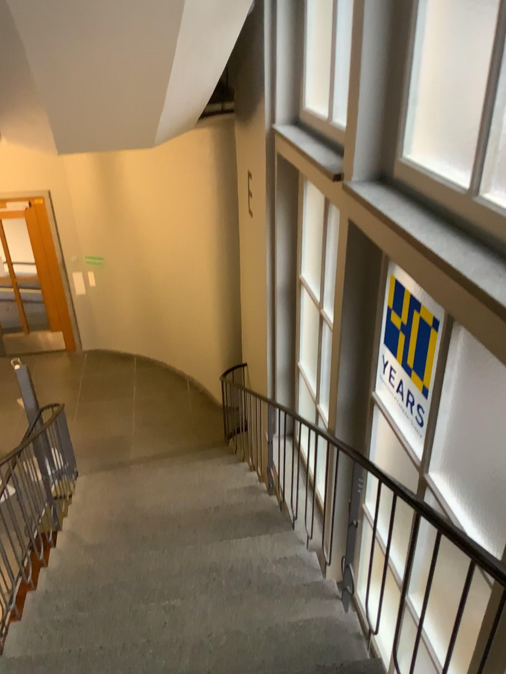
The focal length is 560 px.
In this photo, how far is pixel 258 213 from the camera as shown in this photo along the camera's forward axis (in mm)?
4605

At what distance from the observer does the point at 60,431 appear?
16.1ft

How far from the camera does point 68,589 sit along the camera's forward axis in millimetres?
2959

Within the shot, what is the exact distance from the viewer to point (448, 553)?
6.24 ft

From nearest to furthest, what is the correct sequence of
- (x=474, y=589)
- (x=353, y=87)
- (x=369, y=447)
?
(x=474, y=589) < (x=353, y=87) < (x=369, y=447)

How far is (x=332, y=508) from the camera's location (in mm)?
3566

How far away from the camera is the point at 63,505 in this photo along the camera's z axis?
4301 millimetres

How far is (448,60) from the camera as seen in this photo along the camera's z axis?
7.49ft

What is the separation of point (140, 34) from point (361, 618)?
2985mm

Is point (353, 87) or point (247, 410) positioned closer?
point (353, 87)

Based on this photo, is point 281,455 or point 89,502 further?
point 89,502

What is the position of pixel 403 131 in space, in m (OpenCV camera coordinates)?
(0.66, -0.87, 2.44)

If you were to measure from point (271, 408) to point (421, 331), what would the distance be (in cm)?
224

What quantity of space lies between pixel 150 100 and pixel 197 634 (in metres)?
3.10

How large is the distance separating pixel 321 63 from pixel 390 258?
5.76 ft

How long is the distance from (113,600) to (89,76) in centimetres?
284

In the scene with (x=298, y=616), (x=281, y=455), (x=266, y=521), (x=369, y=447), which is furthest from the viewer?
(x=281, y=455)

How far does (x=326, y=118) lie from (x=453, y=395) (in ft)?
6.49

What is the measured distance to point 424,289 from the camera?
2.01m

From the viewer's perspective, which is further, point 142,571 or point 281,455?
point 281,455

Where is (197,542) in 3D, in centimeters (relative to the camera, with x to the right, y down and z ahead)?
(-34, 133, 349)

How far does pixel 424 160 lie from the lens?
2318 millimetres

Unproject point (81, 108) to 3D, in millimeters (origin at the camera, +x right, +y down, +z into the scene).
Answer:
(-1108, -1444, 3627)
